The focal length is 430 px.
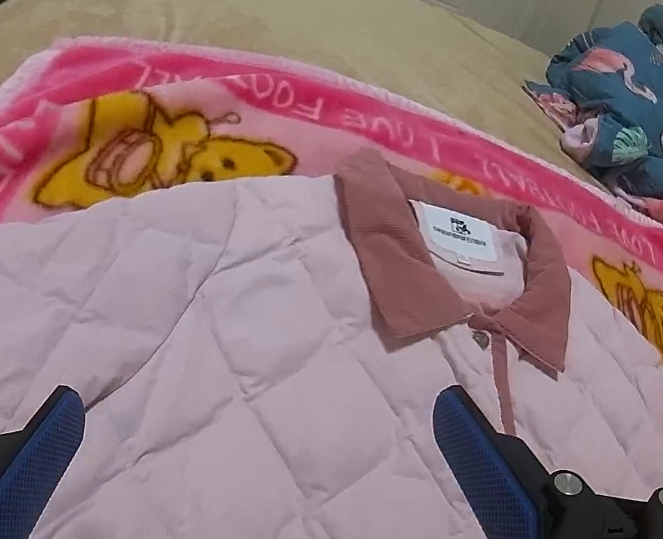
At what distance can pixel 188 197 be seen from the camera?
28.3 centimetres

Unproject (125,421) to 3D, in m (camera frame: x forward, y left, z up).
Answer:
(0.182, 0.098, -0.075)

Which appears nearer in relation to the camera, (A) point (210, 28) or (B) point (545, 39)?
(A) point (210, 28)

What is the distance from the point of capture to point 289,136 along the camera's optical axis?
1.376 ft

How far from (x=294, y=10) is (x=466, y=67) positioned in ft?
1.296

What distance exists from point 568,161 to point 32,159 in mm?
808

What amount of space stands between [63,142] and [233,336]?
0.790 feet

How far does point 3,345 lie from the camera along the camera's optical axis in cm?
16.3

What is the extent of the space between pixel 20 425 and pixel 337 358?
181 mm

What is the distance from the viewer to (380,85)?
0.625 metres

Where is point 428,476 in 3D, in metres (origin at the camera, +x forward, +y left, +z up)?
(0.228, -0.062, -0.120)

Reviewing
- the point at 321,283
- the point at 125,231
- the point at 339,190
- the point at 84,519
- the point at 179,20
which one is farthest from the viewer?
the point at 179,20

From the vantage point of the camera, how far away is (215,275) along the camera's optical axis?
253 millimetres

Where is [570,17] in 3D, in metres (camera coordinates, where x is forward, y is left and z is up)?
(2.033, -1.568, 1.531)

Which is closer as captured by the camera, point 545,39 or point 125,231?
point 125,231

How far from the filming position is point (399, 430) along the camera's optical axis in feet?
0.790

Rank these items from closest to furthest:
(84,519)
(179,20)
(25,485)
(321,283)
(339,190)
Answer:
(25,485) → (84,519) → (321,283) → (339,190) → (179,20)

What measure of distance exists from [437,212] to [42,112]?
36.7cm

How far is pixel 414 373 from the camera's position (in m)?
0.267

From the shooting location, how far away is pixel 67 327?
7.43 inches

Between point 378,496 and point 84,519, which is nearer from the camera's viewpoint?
point 84,519

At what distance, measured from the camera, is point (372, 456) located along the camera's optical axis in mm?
226

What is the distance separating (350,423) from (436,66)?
0.772 metres
